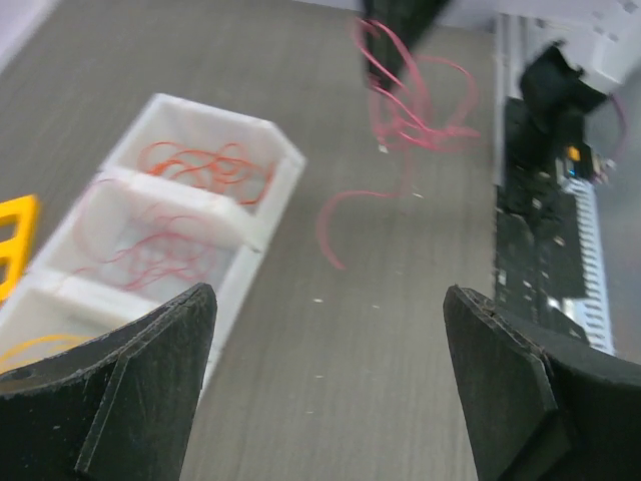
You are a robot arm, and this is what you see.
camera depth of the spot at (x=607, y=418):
6.0cm
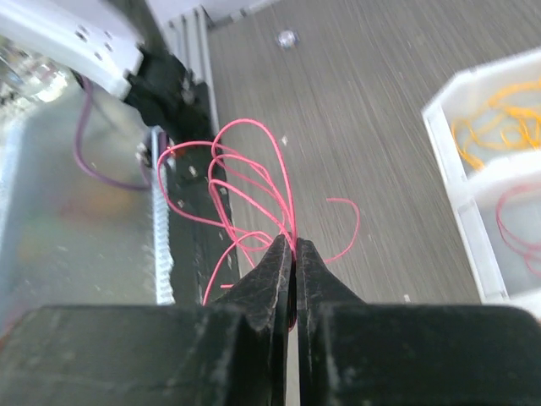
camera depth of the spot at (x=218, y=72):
65.9cm
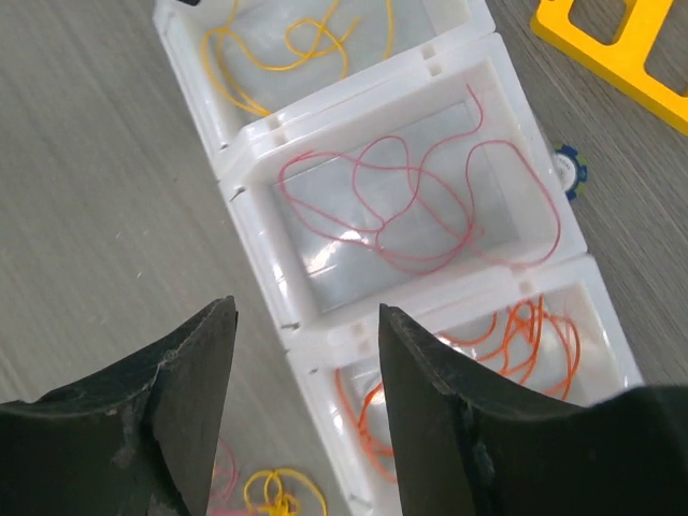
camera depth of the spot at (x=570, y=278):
23.9cm
